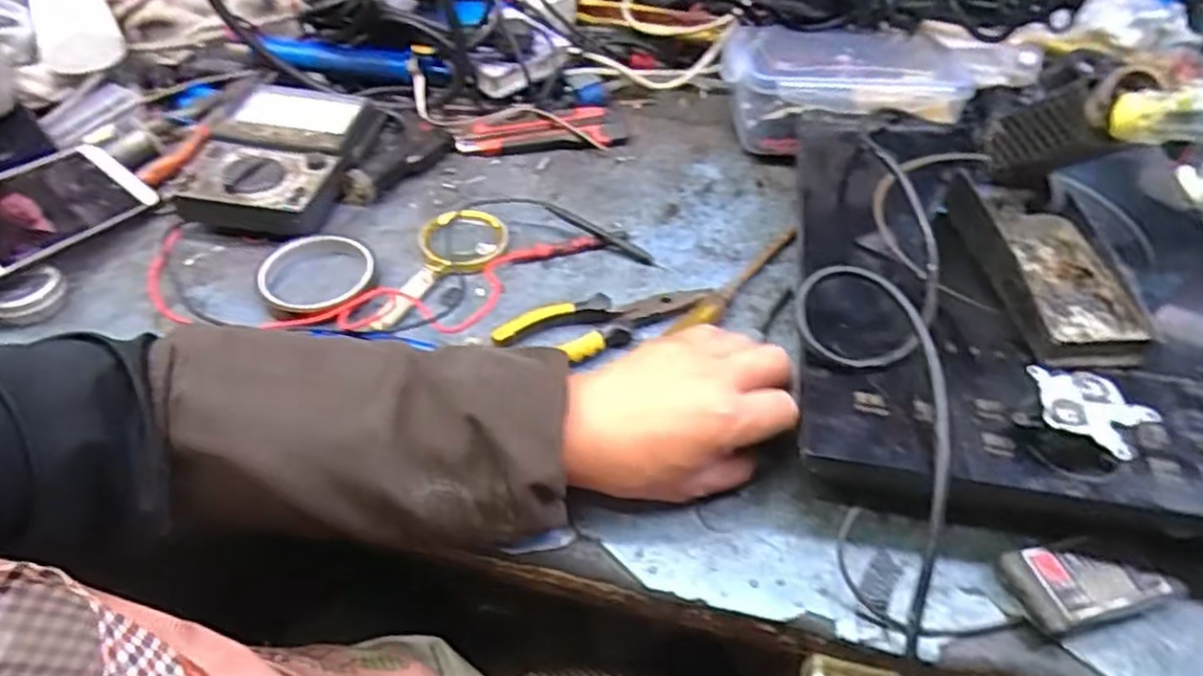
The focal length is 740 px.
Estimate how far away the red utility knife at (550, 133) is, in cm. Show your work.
Edges: (453, 137), (624, 124)
Real size parallel to the image plane ≈ 16.3 cm
Size in the image = √((624 − 453)² + (137 − 124)²) = 171 px
Distance from the camera = focal length × real size / size in the image = 740 × 16.3 / 171 = 70.5 cm
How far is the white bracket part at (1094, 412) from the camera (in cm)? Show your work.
Edges: (1031, 364), (1156, 423)
Real size parallel to the image plane ≈ 7.5 cm
Size in the image = √((1156 − 1031)² + (423 − 364)²) = 138 px
Distance from the camera = focal length × real size / size in the image = 740 × 7.5 / 138 = 40.2 cm
